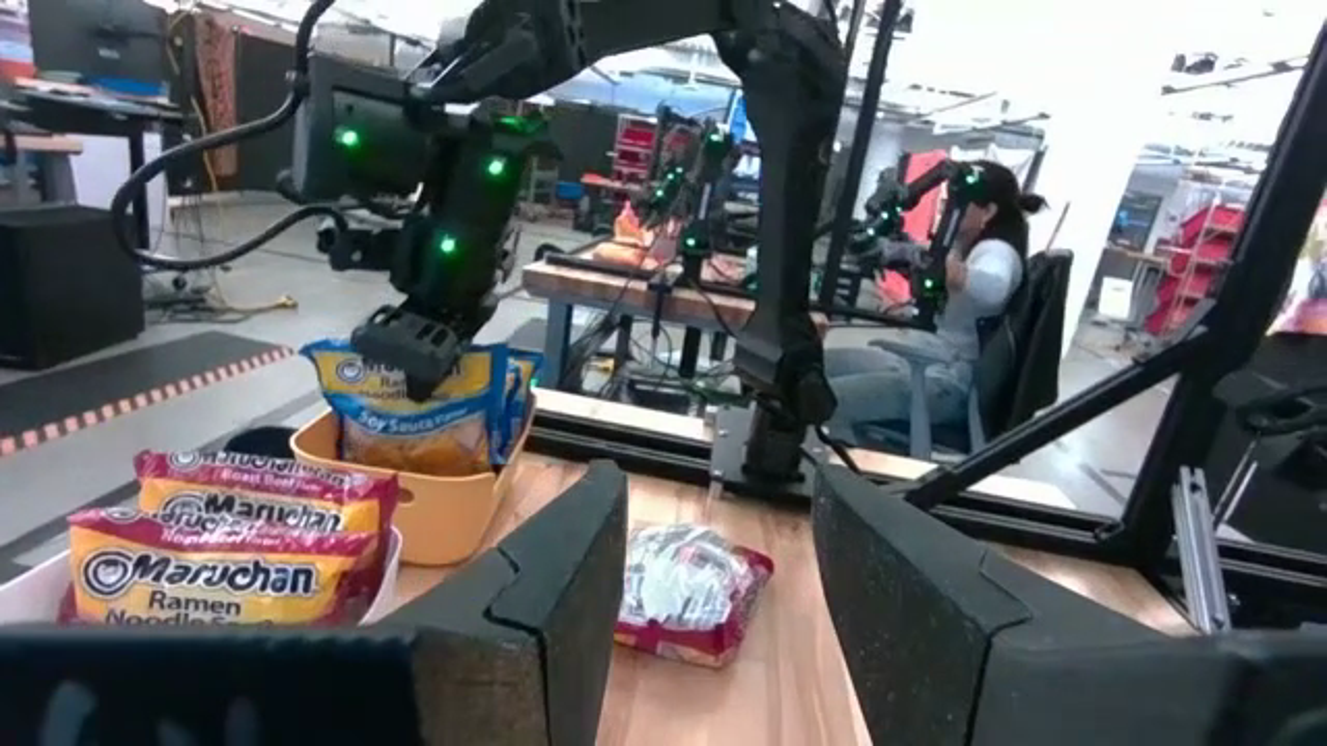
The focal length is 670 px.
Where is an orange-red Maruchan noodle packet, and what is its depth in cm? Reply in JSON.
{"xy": [181, 568], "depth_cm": 30.4}
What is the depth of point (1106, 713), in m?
0.05
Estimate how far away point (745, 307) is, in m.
1.74
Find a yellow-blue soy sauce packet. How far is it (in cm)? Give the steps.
Pixel: (436, 436)
Endpoints: (330, 405), (504, 412)
Size in pixels = √((504 − 330)² + (412 − 405)²) = 174 px
Real size ≈ 12.4 cm
Depth = focal length × real size ÷ size in pixels = 670 × 12.4 ÷ 174 = 47.7 cm
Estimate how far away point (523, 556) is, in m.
0.07
